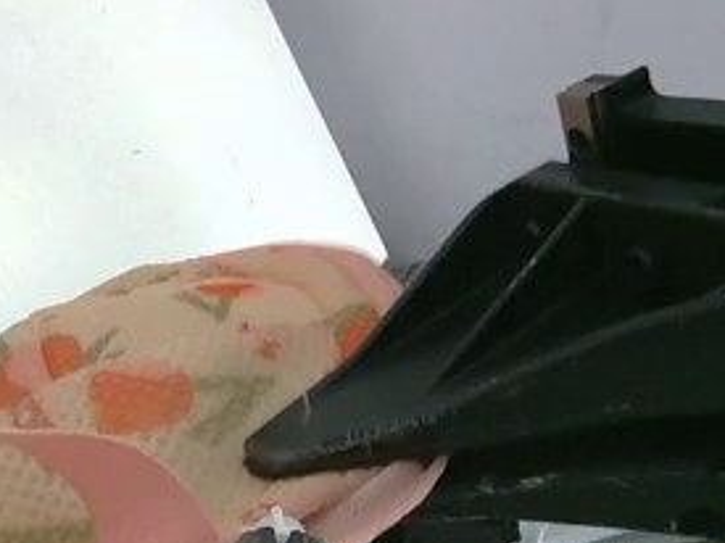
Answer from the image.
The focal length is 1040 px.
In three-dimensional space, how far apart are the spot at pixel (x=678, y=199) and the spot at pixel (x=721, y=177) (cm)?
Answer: 1.7 cm
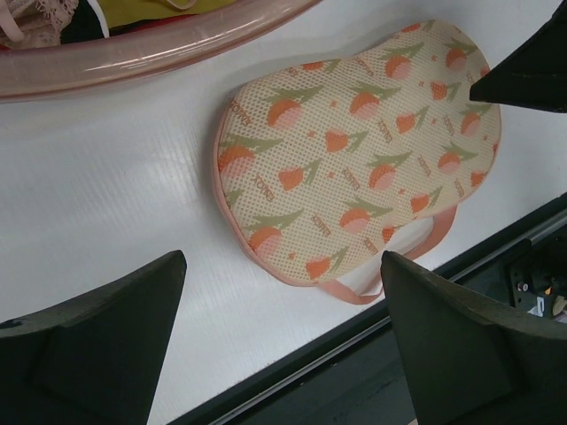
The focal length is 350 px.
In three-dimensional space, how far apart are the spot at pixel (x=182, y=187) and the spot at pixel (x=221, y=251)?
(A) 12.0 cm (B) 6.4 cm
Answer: B
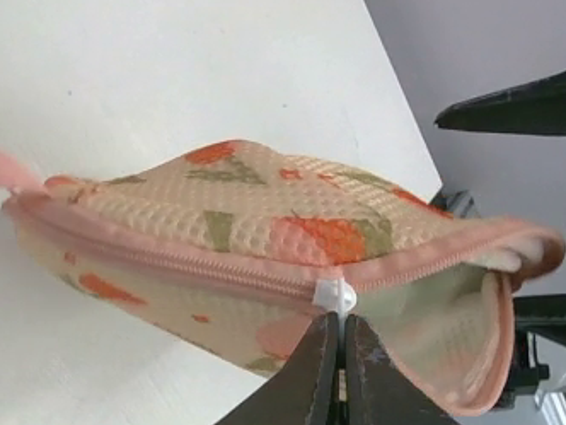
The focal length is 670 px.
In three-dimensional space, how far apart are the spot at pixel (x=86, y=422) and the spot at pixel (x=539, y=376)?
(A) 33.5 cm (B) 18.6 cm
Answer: A
